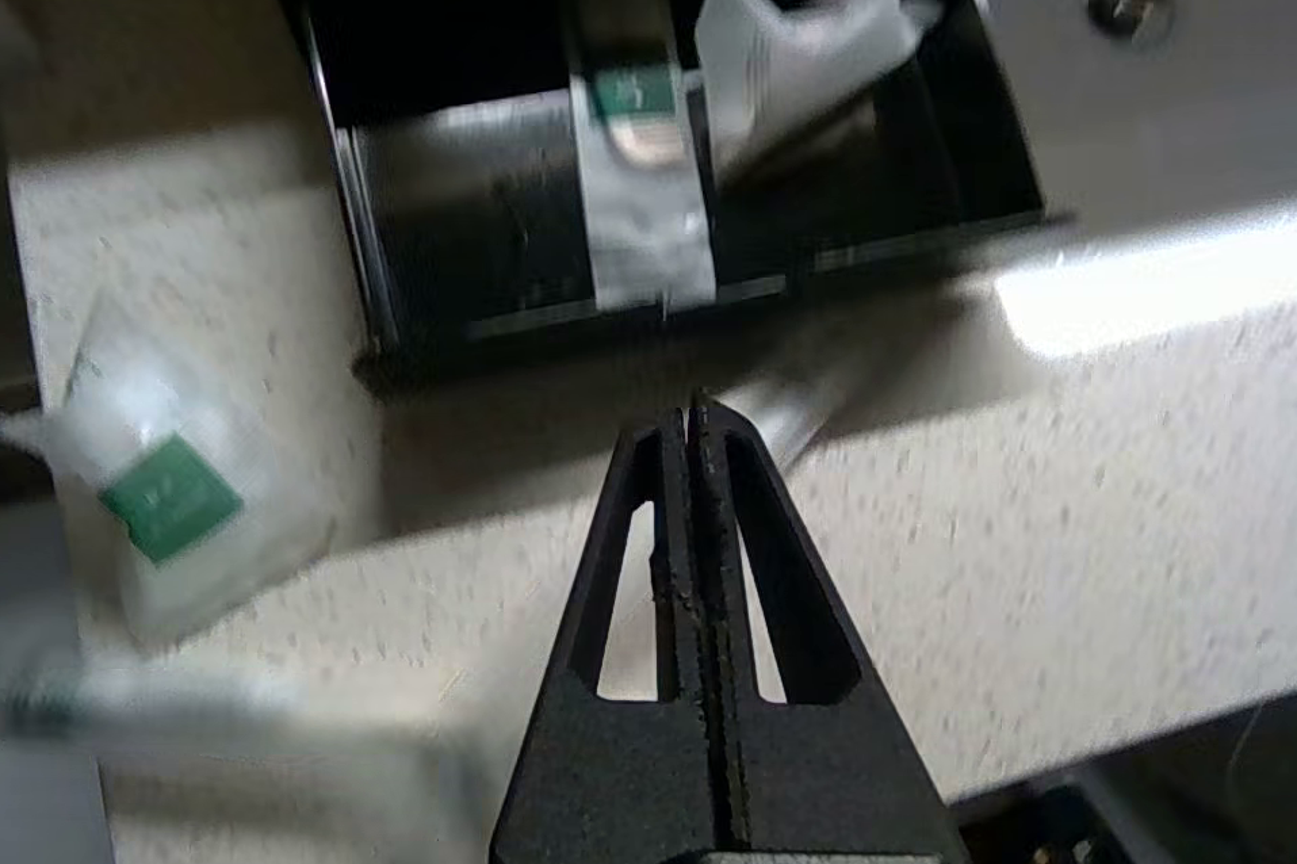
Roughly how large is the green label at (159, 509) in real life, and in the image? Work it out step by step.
Actual size ≈ 2.8 cm
Opposite edges: (128, 537), (210, 466)
Size in the image = √((210 − 128)² + (537 − 466)²) = 108 px
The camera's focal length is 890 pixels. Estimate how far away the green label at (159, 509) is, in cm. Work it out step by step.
Distance from the camera = focal length × actual size / size in the image = 890 × 2.8 / 108 = 23.1 cm
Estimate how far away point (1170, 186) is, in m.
0.48
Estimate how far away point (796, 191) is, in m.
0.29
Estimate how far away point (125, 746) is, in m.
0.25
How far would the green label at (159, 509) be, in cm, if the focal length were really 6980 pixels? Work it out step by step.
Distance from the camera = focal length × actual size / size in the image = 6980 × 2.8 / 108 = 181.0 cm
